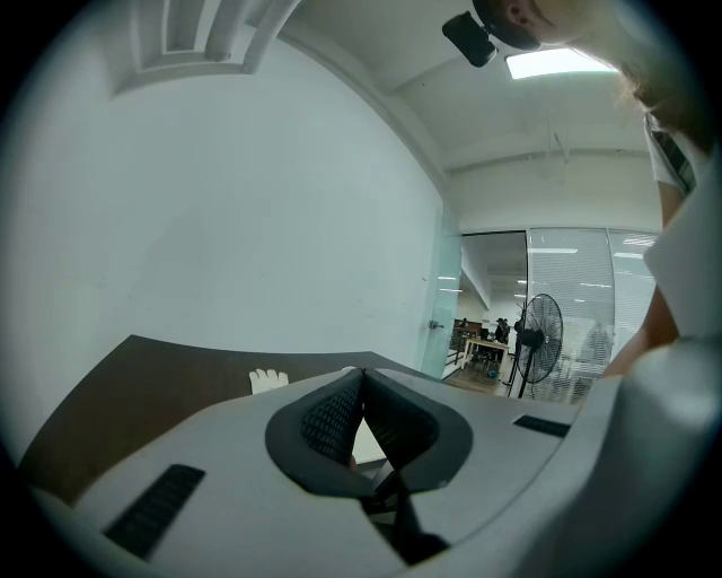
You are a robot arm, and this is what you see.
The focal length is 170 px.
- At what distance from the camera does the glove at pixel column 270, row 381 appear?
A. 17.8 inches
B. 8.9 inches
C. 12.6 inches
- A.
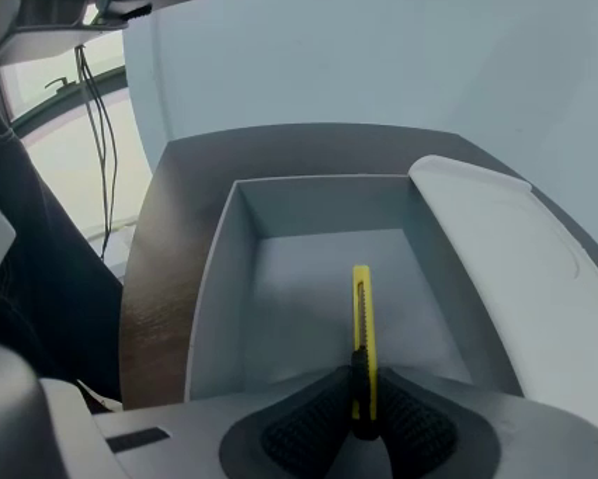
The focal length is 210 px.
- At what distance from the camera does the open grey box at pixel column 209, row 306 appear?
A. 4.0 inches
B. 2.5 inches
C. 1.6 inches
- A.
